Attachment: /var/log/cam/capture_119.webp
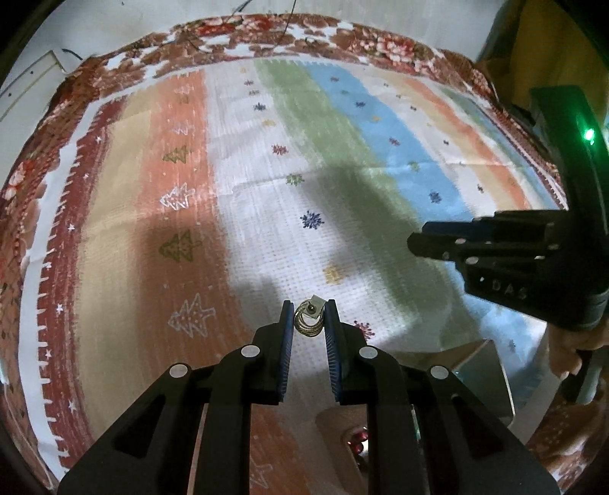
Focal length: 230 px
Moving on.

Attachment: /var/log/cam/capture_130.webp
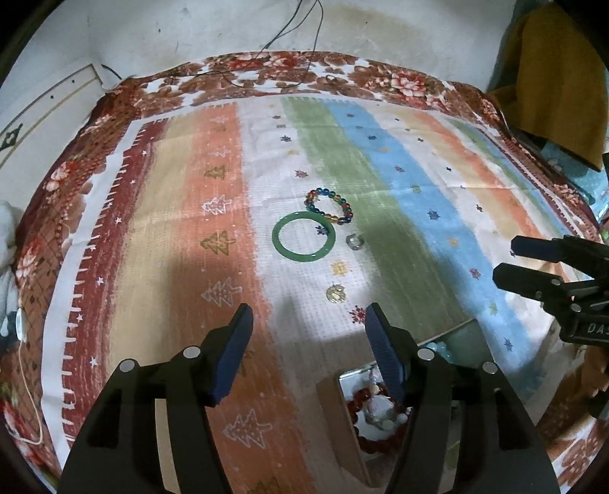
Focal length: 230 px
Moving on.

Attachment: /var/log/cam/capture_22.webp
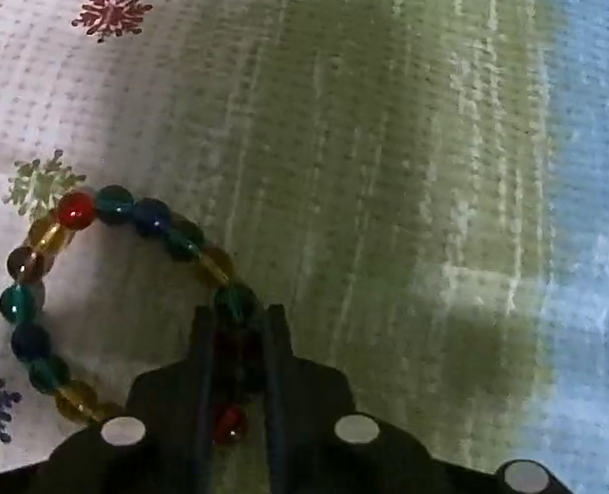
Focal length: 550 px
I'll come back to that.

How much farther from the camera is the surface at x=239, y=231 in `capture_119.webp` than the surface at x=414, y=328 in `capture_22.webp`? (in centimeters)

9.2 cm

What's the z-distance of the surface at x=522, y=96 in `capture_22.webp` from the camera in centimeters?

14.6 cm

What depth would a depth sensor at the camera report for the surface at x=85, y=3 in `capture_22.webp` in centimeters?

14.4 cm

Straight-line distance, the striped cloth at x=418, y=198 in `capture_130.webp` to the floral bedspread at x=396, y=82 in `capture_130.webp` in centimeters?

74.0 cm

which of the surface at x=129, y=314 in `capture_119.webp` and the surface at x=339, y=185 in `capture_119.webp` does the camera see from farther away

the surface at x=339, y=185 in `capture_119.webp`

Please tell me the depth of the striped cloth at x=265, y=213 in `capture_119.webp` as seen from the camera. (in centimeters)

23.2 cm

